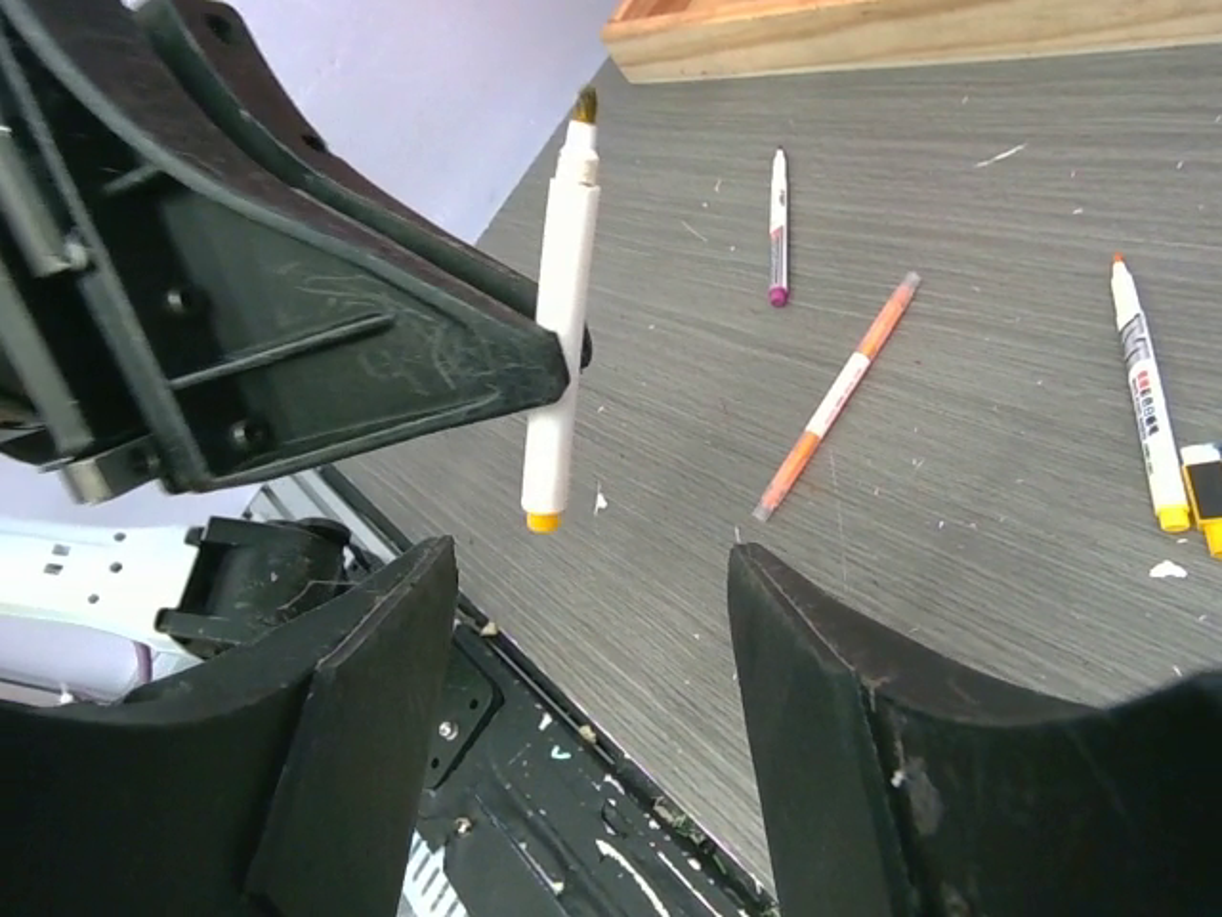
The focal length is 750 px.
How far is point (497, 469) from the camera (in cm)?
53.1
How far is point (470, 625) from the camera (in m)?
0.48
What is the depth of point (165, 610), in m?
0.37
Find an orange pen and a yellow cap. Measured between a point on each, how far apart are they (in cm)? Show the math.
Orange pen: at (795, 463), depth ≈ 38.3 cm
Yellow cap: at (541, 524), depth ≈ 16.2 cm
Offset across the image ≈ 11.3 cm
Depth offset = 38.3 - 16.2 = 22.1 cm
Straight-line distance = √(offset across the image² + depth offset²) = √(11.3² + 22.1²) = 24.8 cm
